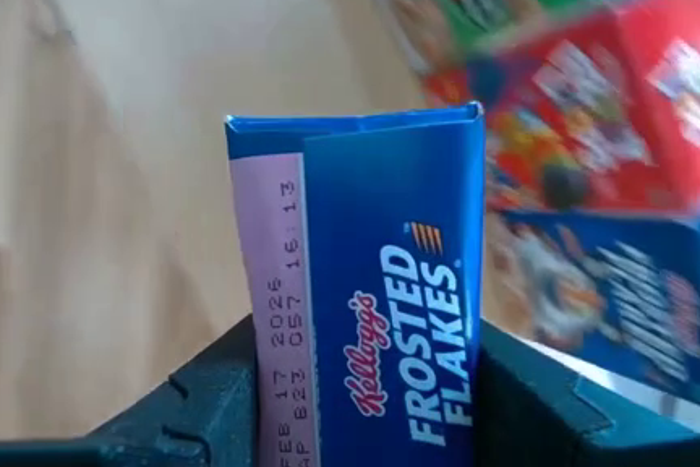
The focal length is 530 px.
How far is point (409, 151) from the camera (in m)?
0.08
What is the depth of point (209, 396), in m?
0.07
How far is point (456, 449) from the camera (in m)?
0.08
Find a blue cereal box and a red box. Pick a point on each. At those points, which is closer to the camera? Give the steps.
Blue cereal box: at (663, 295), depth ≈ 19.2 cm
Red box: at (613, 89), depth ≈ 16.9 cm
Comparison: 16.9 < 19.2
Closer to the camera: red box
